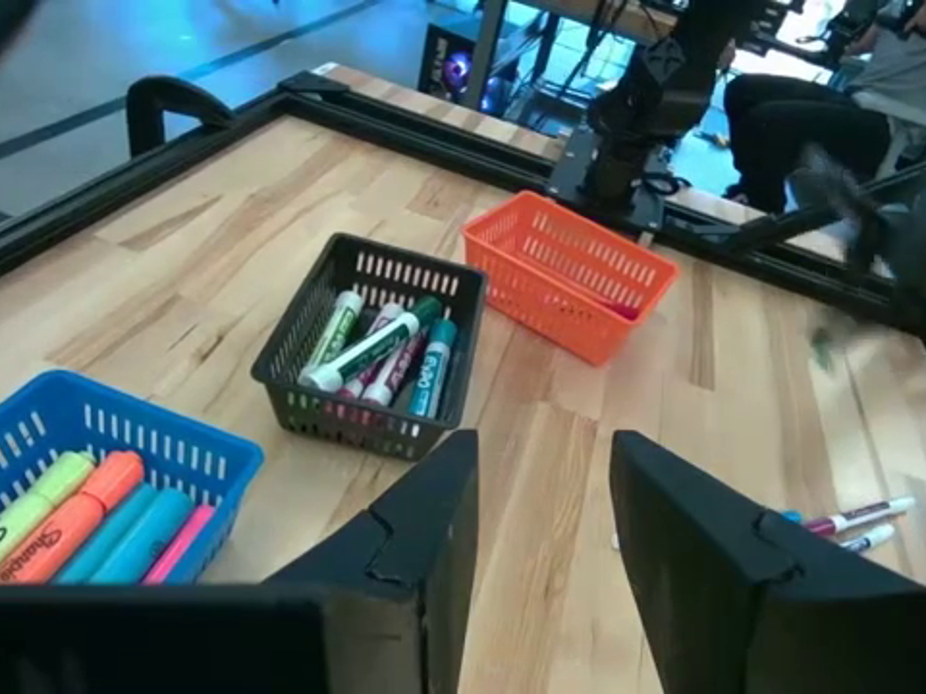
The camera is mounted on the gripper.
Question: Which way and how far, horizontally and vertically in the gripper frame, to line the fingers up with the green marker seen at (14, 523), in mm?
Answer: 207 millimetres to the left, 97 millimetres down.

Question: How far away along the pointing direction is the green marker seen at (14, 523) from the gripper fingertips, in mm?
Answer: 118 millimetres.

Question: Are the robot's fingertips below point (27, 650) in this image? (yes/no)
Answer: No.

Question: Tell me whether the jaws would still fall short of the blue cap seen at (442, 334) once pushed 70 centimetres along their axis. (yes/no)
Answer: No.

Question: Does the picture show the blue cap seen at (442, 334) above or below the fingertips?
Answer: Above.

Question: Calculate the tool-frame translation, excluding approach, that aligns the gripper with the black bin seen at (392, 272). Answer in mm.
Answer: 83 millimetres to the left, 43 millimetres down.

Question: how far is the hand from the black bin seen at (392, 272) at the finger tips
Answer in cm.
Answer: 35.6 centimetres.

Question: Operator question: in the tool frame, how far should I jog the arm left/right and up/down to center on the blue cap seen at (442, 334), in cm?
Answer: 4.6 centimetres to the left, 8.0 centimetres down.

